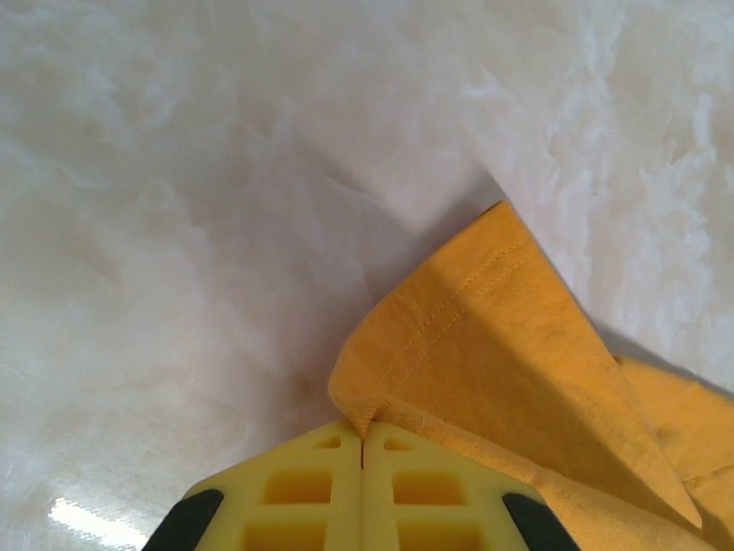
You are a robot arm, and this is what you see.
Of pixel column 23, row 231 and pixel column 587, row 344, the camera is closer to pixel column 23, row 231.
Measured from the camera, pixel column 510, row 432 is 202mm away.
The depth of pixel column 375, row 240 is 156mm.
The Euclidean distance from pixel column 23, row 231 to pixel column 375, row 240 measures 101mm.
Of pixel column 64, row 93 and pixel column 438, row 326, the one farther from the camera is pixel column 438, row 326.
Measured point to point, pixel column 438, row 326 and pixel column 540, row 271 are 52mm apart.
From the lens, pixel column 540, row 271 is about 192mm away.
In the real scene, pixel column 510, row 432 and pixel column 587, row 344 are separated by 54mm, point to point.
